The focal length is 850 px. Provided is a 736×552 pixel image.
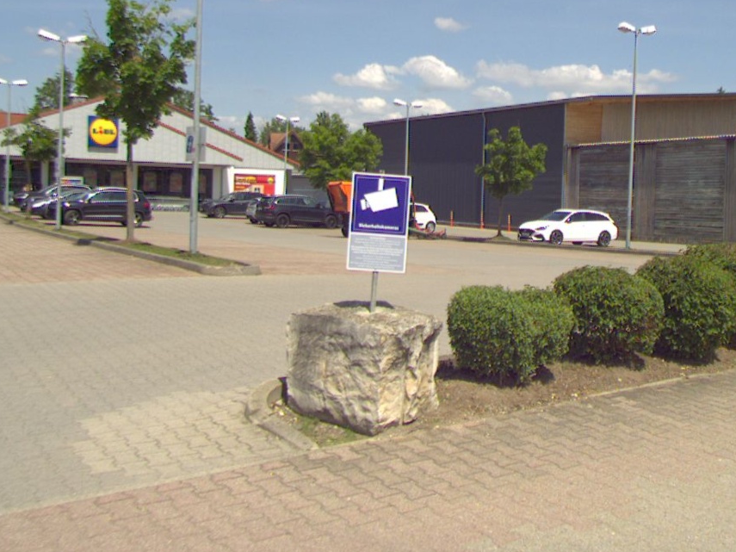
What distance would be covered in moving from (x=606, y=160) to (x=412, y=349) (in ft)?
129

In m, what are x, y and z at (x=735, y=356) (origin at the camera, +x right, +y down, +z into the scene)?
(3.36, 0.71, 7.66)

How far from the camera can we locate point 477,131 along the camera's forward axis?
5450 centimetres

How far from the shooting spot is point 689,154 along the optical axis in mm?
39656

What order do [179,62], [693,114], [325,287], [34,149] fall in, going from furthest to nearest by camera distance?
[693,114], [34,149], [179,62], [325,287]

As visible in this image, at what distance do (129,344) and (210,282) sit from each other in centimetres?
471

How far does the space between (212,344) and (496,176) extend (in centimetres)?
2700

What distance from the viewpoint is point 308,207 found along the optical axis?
4461cm

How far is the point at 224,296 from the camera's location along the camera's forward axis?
11.2 metres

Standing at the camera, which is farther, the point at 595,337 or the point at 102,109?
the point at 102,109

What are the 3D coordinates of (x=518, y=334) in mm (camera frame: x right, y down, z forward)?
(1032, 382, 5796)

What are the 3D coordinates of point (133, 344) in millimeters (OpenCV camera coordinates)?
(-2072, 578, 7844)

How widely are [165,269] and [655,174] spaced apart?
32.9 meters

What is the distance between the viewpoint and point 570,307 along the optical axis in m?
6.17

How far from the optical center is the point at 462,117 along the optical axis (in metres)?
55.9

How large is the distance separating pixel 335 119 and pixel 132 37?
89.0 feet

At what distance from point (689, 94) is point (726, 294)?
45873mm

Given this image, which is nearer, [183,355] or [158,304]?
[183,355]

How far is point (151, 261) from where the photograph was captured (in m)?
16.4

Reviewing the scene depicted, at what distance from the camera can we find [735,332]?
8070mm

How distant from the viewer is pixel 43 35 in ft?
92.2

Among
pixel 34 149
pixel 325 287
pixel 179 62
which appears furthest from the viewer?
pixel 34 149

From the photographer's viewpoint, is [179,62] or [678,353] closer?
[678,353]
